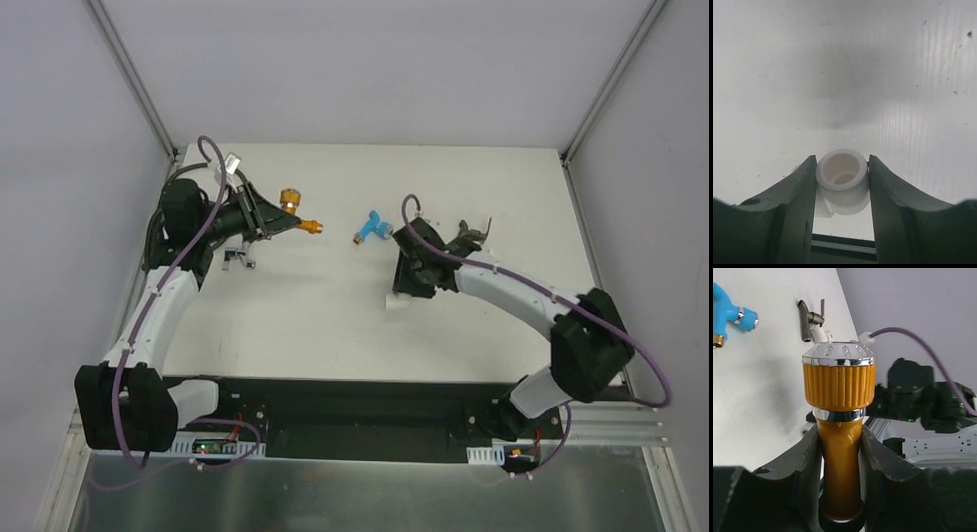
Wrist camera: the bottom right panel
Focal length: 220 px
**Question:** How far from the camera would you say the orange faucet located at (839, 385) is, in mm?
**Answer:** Estimated at 107 millimetres.

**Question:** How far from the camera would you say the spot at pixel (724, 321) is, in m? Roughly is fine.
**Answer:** I'd say 0.35 metres.

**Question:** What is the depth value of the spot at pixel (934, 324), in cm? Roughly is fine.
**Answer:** I'd estimate 77 centimetres.

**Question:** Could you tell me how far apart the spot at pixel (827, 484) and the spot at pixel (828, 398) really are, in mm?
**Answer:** 49 millimetres or so.

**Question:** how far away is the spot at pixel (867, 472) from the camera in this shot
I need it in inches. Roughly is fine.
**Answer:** It's roughly 3 inches from the lens.

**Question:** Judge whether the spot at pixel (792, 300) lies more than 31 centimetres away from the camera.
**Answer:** Yes.

